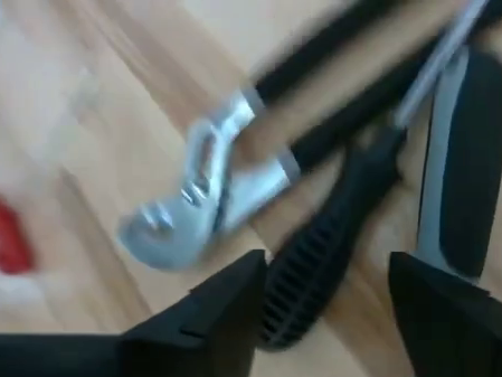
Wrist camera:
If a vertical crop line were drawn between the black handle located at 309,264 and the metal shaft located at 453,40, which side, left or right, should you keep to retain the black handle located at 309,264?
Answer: Left.
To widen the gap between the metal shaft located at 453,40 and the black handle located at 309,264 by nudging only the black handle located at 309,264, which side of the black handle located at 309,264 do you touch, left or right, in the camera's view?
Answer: Right.
